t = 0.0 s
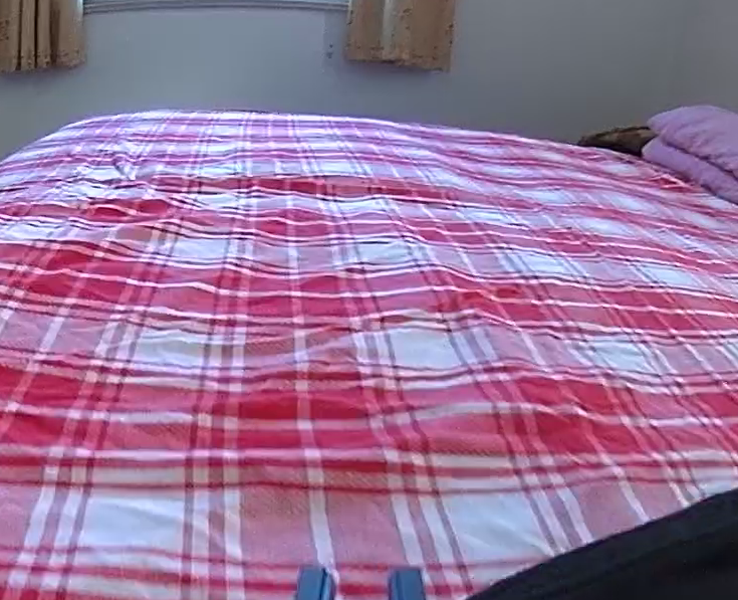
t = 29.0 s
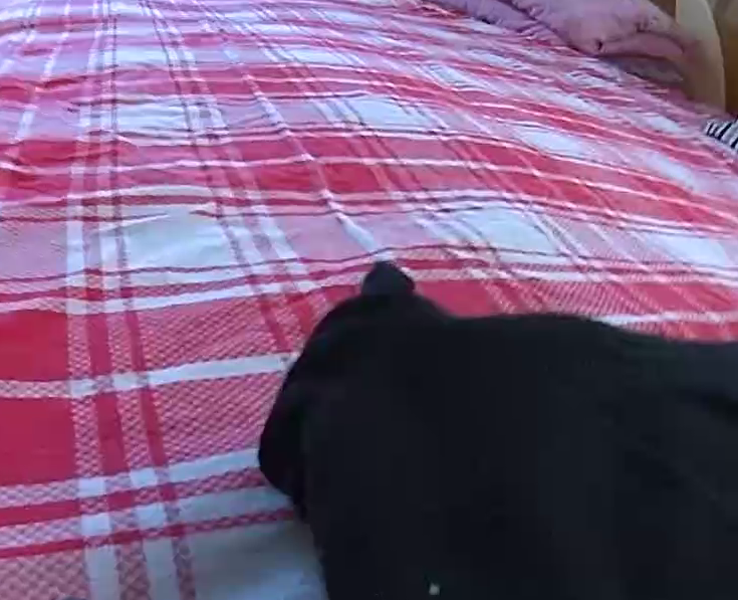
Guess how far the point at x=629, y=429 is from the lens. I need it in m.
0.144
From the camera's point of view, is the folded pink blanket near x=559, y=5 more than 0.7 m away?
yes
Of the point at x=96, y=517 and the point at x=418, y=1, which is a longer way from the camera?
point at x=418, y=1
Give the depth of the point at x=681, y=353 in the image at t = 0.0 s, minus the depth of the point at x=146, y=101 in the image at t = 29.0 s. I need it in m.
0.078
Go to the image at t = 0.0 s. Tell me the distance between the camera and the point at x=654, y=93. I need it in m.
2.270
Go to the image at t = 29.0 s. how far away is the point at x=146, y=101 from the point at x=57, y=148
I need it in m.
0.100
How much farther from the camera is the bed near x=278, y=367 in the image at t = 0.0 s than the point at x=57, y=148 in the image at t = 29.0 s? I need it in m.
0.062
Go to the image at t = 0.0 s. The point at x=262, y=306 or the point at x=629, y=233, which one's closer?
point at x=262, y=306
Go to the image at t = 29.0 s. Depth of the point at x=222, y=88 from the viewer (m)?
0.435
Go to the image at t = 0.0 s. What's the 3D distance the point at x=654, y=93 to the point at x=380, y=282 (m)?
2.294
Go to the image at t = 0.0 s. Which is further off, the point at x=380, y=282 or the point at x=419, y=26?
point at x=419, y=26
